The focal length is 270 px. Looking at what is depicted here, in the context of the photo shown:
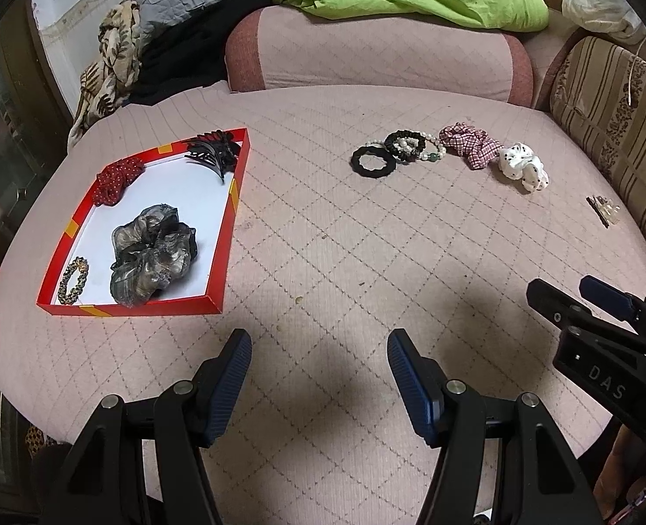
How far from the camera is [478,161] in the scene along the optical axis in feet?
0.969

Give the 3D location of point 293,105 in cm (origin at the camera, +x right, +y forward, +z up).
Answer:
(-5.3, 42.3, 28.3)

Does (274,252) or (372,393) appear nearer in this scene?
(372,393)

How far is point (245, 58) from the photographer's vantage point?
0.466 metres

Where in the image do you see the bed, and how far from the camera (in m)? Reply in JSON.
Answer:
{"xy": [323, 234], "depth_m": 0.251}

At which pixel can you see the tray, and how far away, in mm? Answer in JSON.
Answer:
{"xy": [224, 234], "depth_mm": 228}

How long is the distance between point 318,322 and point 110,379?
19.8 centimetres

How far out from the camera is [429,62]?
448 mm

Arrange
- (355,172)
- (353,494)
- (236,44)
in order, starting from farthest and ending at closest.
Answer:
(236,44)
(355,172)
(353,494)

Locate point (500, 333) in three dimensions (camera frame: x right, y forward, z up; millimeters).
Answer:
(148, 183, -59)

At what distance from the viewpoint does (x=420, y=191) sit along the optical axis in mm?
284

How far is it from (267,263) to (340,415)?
13.9cm

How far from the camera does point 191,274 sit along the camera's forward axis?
0.224m

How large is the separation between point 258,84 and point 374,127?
1.130 ft

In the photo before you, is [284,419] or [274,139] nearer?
[284,419]

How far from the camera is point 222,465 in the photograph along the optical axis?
139mm

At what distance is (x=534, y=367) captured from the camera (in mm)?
162

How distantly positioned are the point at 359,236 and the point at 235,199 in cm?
13.1

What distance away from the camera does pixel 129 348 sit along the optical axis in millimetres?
184
